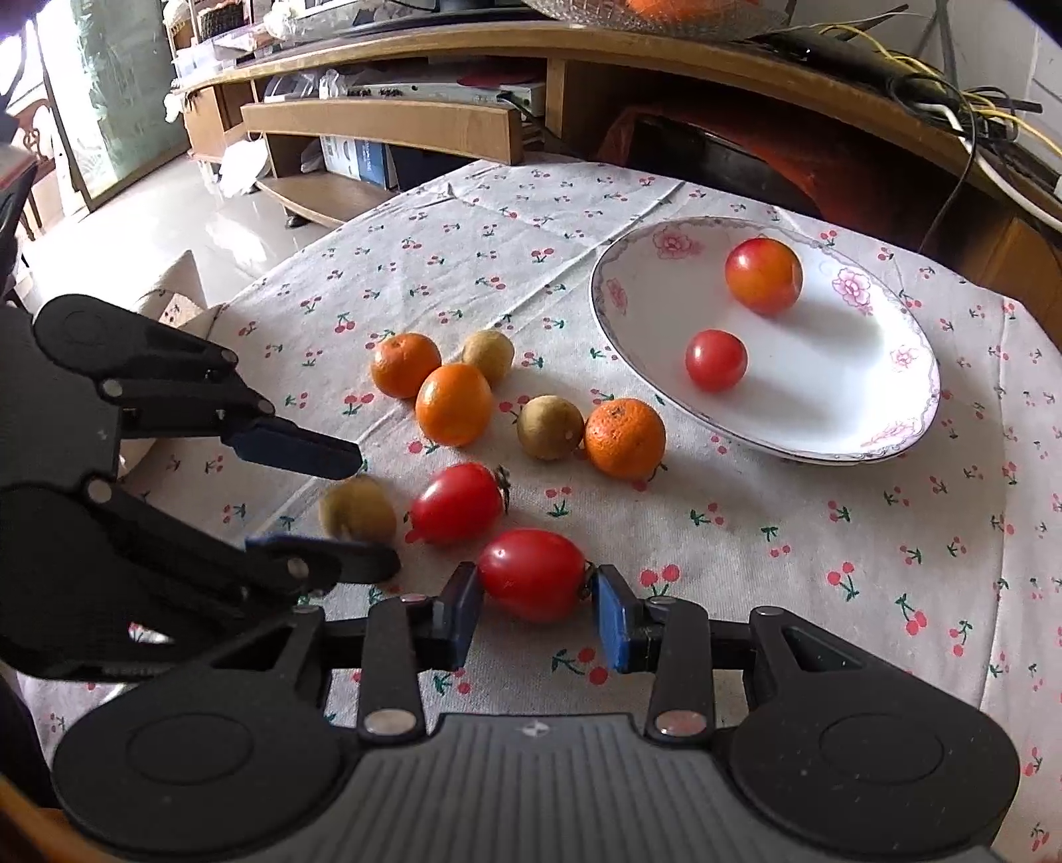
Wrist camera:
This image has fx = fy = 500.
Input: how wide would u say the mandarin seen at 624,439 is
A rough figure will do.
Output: Approx. 3 cm
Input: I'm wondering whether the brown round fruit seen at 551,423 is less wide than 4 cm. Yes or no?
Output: Yes
